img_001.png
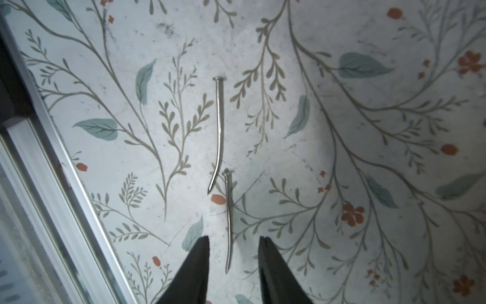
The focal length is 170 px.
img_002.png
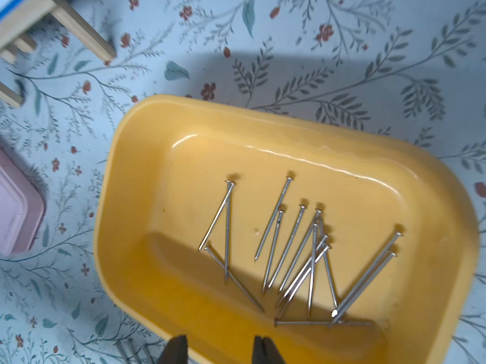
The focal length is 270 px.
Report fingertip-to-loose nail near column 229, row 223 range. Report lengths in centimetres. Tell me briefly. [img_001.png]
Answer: roughly 3 cm
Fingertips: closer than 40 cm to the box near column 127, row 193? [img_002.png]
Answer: Yes
